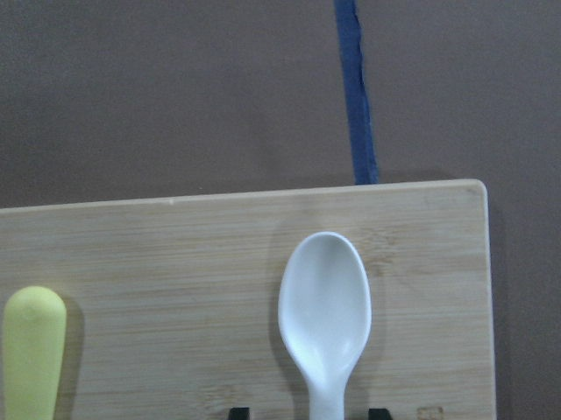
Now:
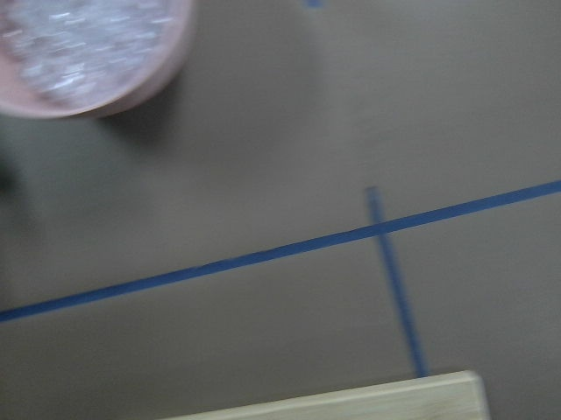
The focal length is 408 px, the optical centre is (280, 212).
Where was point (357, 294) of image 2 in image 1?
out of view
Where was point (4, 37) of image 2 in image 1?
out of view
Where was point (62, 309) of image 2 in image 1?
out of view
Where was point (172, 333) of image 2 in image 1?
[42, 12]
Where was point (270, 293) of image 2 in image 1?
out of view
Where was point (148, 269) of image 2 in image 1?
out of view
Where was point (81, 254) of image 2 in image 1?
out of view
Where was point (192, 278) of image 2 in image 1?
out of view
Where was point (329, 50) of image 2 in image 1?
out of view
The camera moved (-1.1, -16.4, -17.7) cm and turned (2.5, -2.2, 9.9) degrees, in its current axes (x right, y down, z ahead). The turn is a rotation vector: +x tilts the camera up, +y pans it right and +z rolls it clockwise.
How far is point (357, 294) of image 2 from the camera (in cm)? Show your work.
Same point in image 1: out of view, so can't triangulate
Depth by eye ~ 34.6 cm
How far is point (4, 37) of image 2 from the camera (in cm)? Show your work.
Same point in image 1: out of view, so can't triangulate
Depth by eye ~ 34.3 cm
